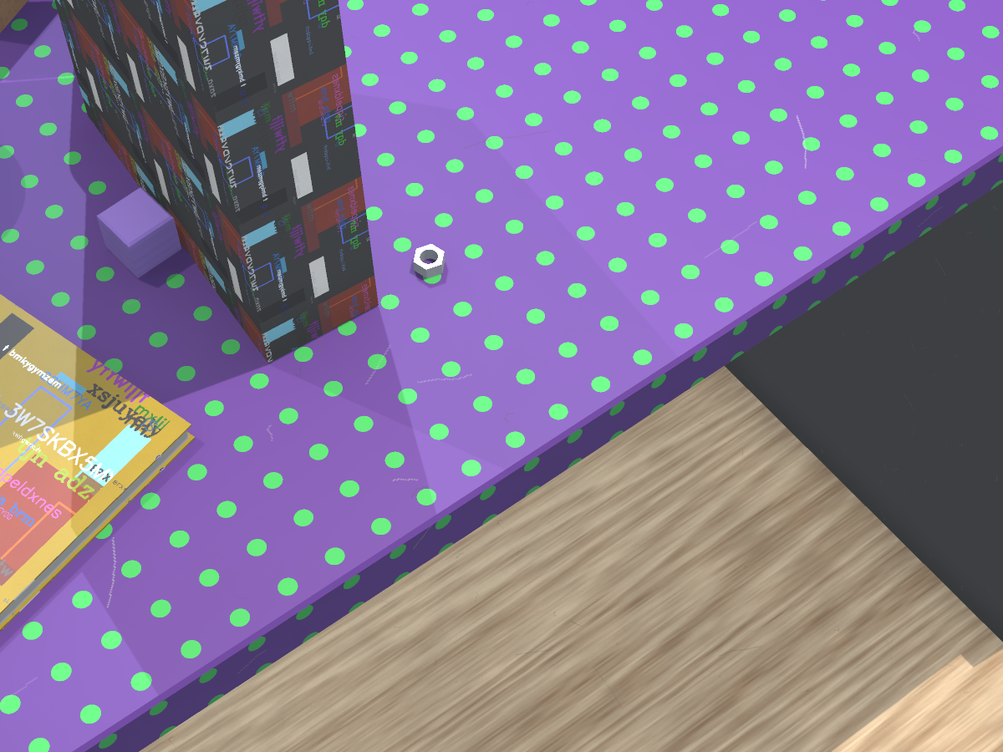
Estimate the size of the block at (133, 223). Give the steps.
Physical span: about 3.3 cm
Edges: (119, 201), (160, 262)
Span in the image = sqrt((160 - 119)^2 + (262 - 201)^2) = 73 px
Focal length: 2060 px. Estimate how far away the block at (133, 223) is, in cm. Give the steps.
Depth = focal length * physical span / span in the image = 2060 * 3.3 / 73 = 93.1 cm
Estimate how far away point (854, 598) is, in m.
1.581
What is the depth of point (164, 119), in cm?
85.0
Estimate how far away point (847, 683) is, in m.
1.541
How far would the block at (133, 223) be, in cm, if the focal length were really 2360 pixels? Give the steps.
Depth = focal length * physical span / span in the image = 2360 * 3.3 / 73 = 106.7 cm
